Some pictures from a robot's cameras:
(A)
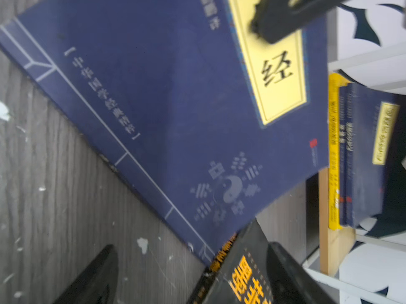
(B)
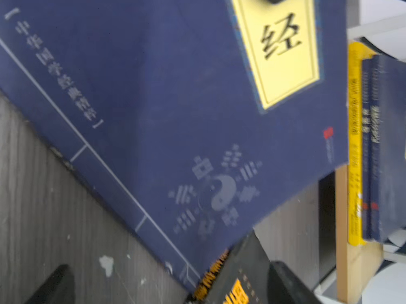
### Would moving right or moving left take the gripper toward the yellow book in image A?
right

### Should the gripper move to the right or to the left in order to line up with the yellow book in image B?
right

